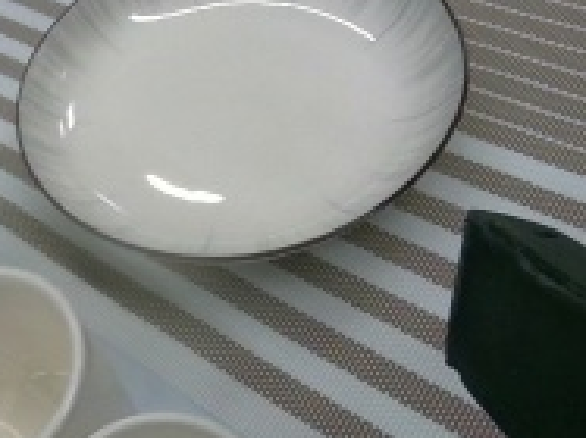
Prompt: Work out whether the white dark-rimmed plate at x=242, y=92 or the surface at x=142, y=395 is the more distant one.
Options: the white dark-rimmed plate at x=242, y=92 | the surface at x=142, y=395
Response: the white dark-rimmed plate at x=242, y=92

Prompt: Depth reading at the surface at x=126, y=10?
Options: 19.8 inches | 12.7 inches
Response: 12.7 inches

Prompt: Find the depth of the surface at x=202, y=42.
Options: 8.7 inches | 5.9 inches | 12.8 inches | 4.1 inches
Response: 12.8 inches

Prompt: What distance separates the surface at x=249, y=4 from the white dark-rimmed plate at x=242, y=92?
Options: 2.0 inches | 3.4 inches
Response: 2.0 inches

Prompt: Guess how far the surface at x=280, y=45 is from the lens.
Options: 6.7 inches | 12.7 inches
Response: 12.7 inches

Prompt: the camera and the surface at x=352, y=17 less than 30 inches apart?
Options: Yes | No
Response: Yes

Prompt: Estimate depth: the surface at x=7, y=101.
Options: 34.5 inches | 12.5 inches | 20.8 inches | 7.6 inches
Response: 12.5 inches

